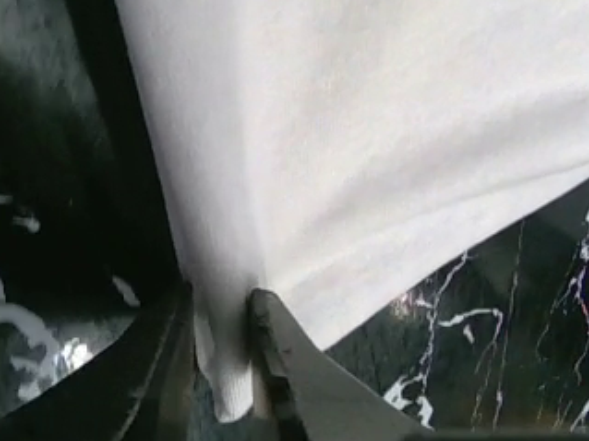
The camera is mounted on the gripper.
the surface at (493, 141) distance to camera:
191 millimeters
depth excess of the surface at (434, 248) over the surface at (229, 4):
76 millimeters
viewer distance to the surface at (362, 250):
179 millimeters
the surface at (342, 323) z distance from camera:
189 millimeters
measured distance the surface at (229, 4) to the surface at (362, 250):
75 millimeters
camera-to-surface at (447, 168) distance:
184 millimeters
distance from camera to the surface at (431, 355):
237 millimeters
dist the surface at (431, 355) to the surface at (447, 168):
77 millimeters
